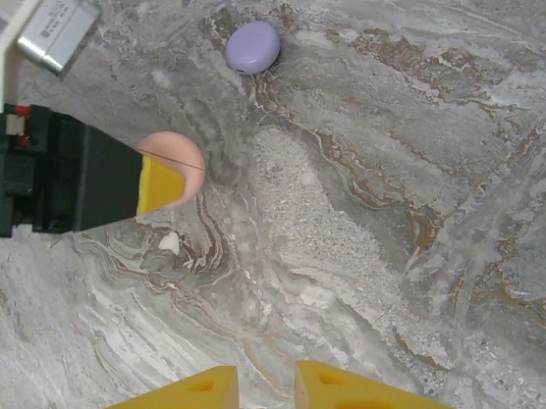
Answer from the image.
Before I pick it up, is the purple disc near (252,47) wider than 20 millimeters?
Yes.

Say the depth of the marble table near (389,196). Report lengths in mm.
275 millimeters.

need distance the purple disc near (252,47) to the marble table near (389,196)
Report lengths in mm.
180 millimeters.

